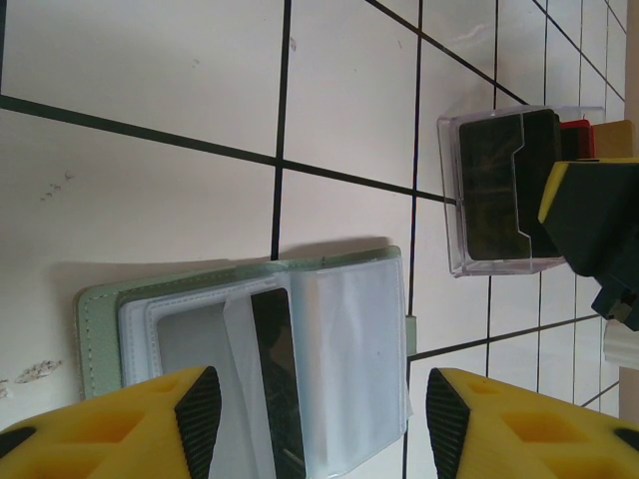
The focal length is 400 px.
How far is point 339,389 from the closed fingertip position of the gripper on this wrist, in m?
0.095

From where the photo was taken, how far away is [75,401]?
125mm

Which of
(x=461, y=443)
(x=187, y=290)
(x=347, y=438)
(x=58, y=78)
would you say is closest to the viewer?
(x=461, y=443)

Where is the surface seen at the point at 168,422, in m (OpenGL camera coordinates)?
(-0.026, -0.031, -0.067)

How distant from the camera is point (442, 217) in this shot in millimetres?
259

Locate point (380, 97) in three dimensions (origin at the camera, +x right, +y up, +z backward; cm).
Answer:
(3.5, 8.0, -21.9)

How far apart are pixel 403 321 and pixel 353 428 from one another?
60 millimetres

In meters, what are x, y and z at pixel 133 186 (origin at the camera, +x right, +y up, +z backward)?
(-0.064, 0.019, -0.136)

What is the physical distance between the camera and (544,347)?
373 mm

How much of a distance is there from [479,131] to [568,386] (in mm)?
321

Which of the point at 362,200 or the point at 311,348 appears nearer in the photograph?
the point at 311,348

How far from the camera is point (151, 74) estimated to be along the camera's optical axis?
140 mm

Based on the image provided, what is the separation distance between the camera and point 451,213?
265mm

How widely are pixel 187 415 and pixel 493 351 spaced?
287 mm

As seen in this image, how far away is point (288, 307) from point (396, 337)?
2.77 inches

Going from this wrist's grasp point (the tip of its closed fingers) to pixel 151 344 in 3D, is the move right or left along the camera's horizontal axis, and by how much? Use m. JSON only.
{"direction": "left", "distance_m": 0.060}

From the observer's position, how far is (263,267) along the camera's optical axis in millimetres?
170

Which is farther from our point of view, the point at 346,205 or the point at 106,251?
the point at 346,205

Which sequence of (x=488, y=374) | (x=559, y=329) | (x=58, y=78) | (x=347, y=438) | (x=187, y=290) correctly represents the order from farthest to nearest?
(x=559, y=329) > (x=488, y=374) > (x=347, y=438) > (x=187, y=290) > (x=58, y=78)

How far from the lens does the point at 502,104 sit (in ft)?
1.036

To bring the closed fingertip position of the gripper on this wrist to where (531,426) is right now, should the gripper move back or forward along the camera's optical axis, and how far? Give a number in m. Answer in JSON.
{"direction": "back", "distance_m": 0.023}

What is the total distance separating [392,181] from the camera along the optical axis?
0.741 feet

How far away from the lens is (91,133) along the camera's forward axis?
0.418 feet

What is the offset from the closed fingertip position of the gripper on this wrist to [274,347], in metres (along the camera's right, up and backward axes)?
(-0.019, -0.009, -0.068)

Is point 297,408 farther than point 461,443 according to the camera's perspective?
Yes

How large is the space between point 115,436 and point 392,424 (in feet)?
0.549

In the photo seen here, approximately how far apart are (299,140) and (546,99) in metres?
0.312
